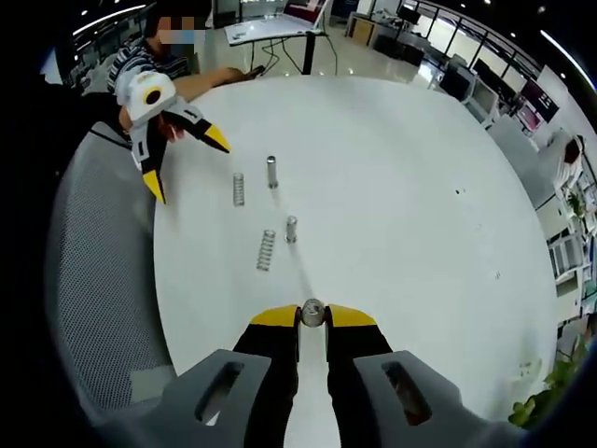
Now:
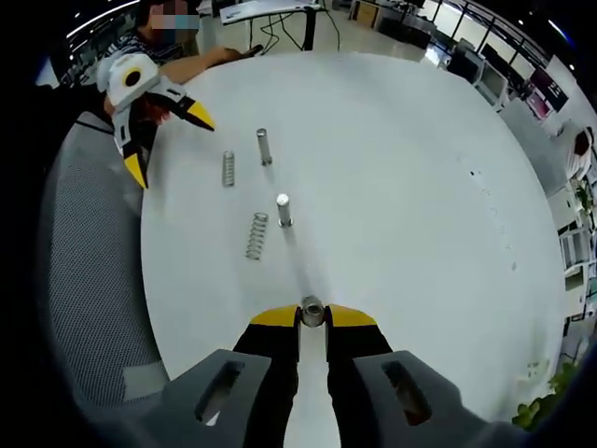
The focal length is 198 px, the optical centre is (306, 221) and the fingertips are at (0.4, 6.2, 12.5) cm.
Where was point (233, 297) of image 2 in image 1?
[243, 303]
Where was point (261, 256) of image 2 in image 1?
[269, 268]
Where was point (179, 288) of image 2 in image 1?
[192, 296]
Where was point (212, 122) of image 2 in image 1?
[227, 145]
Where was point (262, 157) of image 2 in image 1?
[269, 181]
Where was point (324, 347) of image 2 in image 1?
[324, 347]
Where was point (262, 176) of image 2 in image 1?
[269, 198]
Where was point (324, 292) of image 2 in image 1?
[323, 298]
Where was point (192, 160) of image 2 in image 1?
[204, 178]
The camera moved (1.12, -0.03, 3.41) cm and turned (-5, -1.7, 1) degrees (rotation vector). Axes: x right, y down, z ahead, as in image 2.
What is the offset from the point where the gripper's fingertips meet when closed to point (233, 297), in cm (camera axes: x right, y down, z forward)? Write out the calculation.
Same point in image 1: (243, 303)
Lens distortion: small
With the camera's turn undone = (243, 303) rotated by (5, 1.7, -1) degrees = (253, 284)
Parallax in x = 253 − 233 = 20 px
Pixels from centre = 253 − 306 = -53 px
Depth = (focal length × move right − pixels from centre × move ahead) / parallax = (198 × 1.12 − (-53) × 3.41) / 20 = (221.76 − (-180.73)) / 20 = 402.49 / 20 = 20.1 cm
Right of the camera ≈ -8.2 cm
Down from the camera ≈ 8.6 cm
Offset = (right, down, depth) − fingertips = (-8.2, 8.6, 20.1) − (0.4, 6.2, 12.5) = (-8.6, 2.4, 7.6) cm
Between the fingers? no
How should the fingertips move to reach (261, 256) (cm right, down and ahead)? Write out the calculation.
Same point in image 1: (269, 268)
Lens distortion: small
With the camera's turn undone = (269, 268) rotated by (5, 1.7, -1) degrees = (276, 250)
Parallax in x = 276 − 261 = 15 px
Pixels from centre = 276 − 306 = -30 px
Depth = (focal length × move right − pixels from centre × move ahead) / parallax = (198 × 1.12 − (-30) × 3.41) / 15 = (221.76 − (-102.3)) / 15 = 324.06 / 15 = 21.6 cm
Right of the camera ≈ -5.0 cm
Down from the camera ≈ 4.0 cm
Offset = (right, down, depth) − fingertips = (-5.0, 4.0, 21.6) − (0.4, 6.2, 12.5) = (-5.4, -2.2, 9.1) cm
Between the fingers? no
